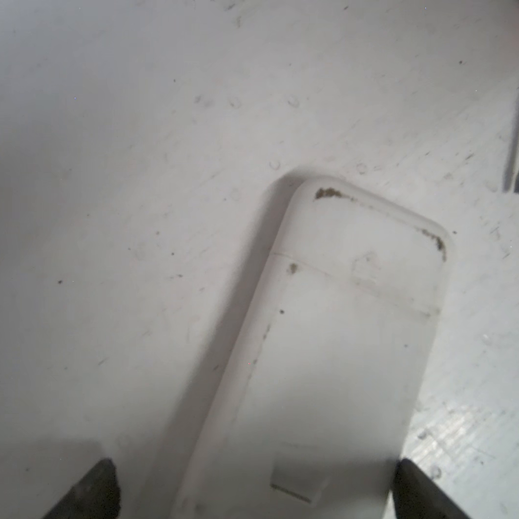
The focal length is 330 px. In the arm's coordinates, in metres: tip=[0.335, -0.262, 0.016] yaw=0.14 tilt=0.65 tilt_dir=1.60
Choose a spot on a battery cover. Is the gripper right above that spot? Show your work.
Battery cover: pixel (323, 396)
Where the gripper would land: (249, 476)
Error right in the image ≈ 0.019 m
Error up in the image ≈ 0.022 m
Image right, in the arm's axes = (cos(yaw), sin(yaw)) = (cos(0.14), sin(0.14)) = (0.990, 0.140)
Image up, in the arm's axes = (-sin(yaw), cos(yaw)) = (-0.140, 0.990)
Move = error right × image right + error up × image up = 0.019 × (0.990, 0.140) + 0.022 × (-0.140, 0.990) = (0.016, 0.024) m
Goal = tip + move = (0.335, -0.262) + (0.016, 0.024) = (0.351, -0.238) m
Distance to move = √(0.016² + 0.024²) = 0.029 m
Lined up (within 0.02 m)? 0.029 ≥ 0.02, so no
